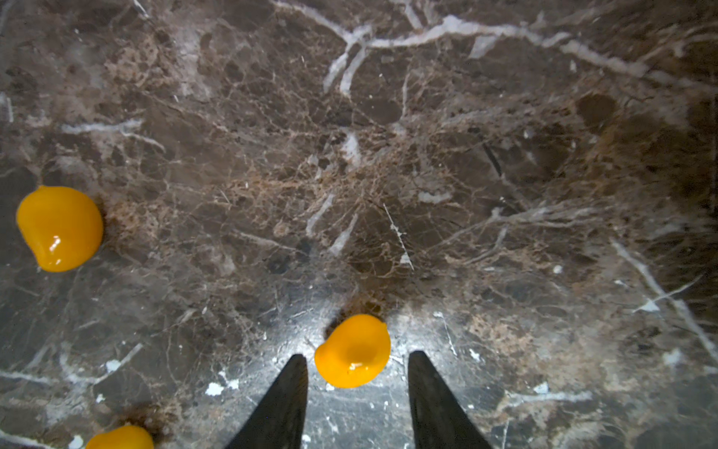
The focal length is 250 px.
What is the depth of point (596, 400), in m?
0.13
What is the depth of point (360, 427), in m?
0.14
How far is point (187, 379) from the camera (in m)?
0.15
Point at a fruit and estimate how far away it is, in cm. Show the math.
Pixel: (352, 351)
Edges: (326, 381), (385, 323)
Apparent size = √((385 - 326)² + (381 - 323)²) = 83 px
True size ≈ 3.8 cm
Distance from the camera = focal length · true size / apparent size = 250 · 3.8 / 83 = 11.4 cm
